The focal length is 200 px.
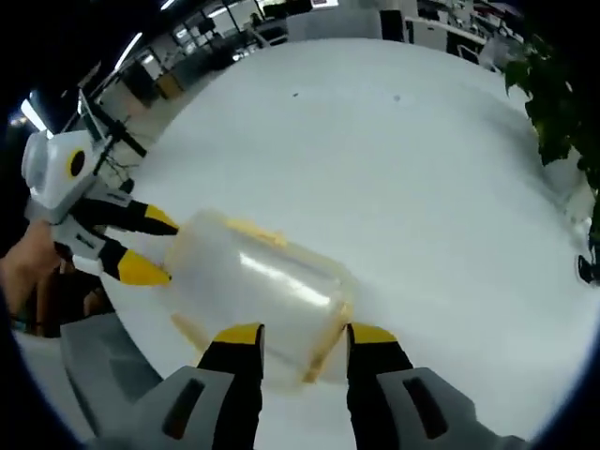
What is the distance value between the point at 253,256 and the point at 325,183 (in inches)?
5.01

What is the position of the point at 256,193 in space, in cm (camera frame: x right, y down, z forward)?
(-6.6, -5.1, 26.7)

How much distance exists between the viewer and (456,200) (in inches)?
7.65

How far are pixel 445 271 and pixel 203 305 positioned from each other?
0.29 metres

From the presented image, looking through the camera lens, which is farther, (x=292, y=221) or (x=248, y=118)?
(x=248, y=118)

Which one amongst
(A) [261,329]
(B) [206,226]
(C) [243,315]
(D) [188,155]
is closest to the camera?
(A) [261,329]

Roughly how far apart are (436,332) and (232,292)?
0.23 meters

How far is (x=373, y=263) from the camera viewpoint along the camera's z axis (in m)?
0.20

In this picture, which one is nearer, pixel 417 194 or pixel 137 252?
pixel 417 194

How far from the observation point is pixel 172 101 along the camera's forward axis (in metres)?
2.68

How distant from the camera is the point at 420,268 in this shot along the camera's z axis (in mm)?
180

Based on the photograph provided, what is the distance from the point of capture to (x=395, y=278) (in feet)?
0.60

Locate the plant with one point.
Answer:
[562,103]

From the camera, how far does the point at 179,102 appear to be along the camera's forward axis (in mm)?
2492

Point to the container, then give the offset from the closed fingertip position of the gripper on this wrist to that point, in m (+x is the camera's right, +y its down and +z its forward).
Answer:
[254,281], offset (-0.068, 0.003, 0.090)

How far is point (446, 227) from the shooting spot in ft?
0.61

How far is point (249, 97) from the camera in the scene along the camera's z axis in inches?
15.97

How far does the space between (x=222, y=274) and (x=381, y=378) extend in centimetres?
22.1

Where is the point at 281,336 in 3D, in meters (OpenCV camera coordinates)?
(-0.023, 0.111, 0.187)
